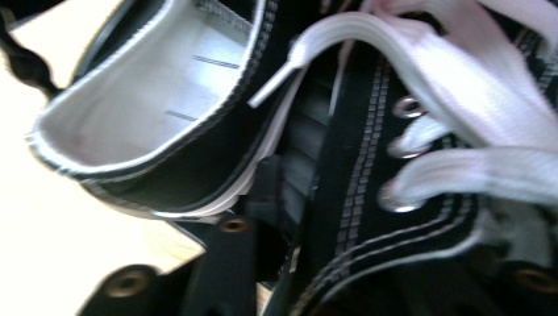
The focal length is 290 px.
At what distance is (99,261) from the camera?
0.234 metres

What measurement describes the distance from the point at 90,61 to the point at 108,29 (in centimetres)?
2.3

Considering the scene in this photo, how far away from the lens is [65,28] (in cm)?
34.7

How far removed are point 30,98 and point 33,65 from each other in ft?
0.749

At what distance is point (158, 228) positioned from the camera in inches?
9.82

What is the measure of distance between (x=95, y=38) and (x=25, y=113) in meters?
0.195

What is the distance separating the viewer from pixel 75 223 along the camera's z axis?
24.7 centimetres

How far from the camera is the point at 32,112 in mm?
298

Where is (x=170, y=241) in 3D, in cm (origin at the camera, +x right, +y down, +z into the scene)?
(-9.3, 7.2, 24.5)

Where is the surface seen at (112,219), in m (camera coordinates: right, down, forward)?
(-0.146, 0.054, 0.251)

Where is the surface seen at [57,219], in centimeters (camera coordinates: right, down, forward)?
(-19.3, 5.4, 24.8)

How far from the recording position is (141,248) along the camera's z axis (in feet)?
0.790

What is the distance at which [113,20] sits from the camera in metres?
0.177

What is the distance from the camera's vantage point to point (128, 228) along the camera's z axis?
248mm

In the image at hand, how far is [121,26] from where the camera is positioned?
17.7cm
